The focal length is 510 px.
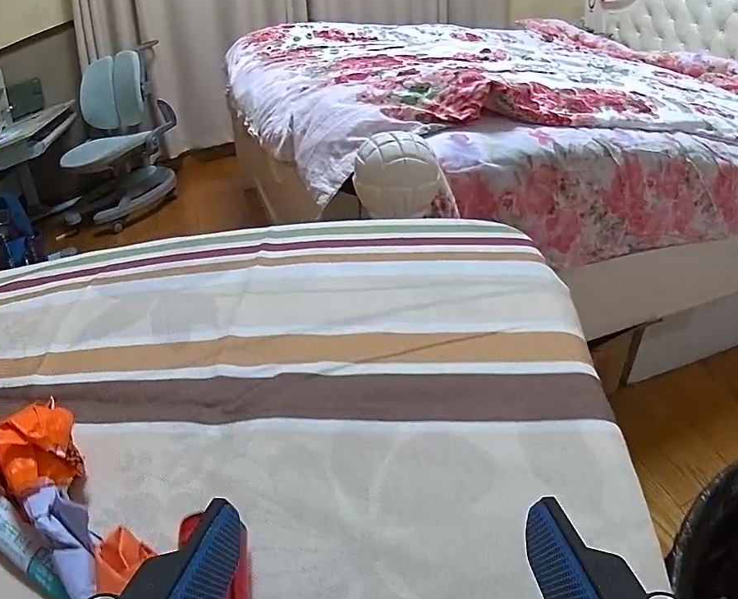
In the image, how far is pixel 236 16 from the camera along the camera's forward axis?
2.341 m

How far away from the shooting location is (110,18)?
210.0cm

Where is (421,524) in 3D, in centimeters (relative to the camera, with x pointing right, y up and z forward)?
(1.8, -7.6, 16.0)

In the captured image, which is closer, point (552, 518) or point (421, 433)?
point (552, 518)

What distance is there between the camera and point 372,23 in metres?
2.601

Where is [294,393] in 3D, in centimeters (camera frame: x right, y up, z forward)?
(-3.3, -4.1, 21.8)

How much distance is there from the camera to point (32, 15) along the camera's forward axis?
1955 mm

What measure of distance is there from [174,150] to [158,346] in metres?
2.696

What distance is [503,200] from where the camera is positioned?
616mm

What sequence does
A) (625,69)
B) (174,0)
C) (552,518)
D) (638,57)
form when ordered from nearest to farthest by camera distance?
(552,518) < (625,69) < (638,57) < (174,0)

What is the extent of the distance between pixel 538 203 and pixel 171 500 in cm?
58.7

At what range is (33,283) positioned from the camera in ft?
1.142

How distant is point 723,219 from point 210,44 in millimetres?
2505

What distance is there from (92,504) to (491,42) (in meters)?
2.159

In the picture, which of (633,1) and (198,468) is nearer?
(198,468)

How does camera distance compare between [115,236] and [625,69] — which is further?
[115,236]

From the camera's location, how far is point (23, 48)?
6.654ft

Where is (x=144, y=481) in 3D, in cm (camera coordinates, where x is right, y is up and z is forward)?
(-9.2, -7.0, 18.1)

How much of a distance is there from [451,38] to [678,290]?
1511 mm

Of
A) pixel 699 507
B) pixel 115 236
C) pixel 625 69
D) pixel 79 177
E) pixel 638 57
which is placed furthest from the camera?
pixel 79 177

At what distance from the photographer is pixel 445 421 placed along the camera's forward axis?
20.0 cm

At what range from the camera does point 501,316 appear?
26.1 cm

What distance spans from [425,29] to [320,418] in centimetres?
213.2
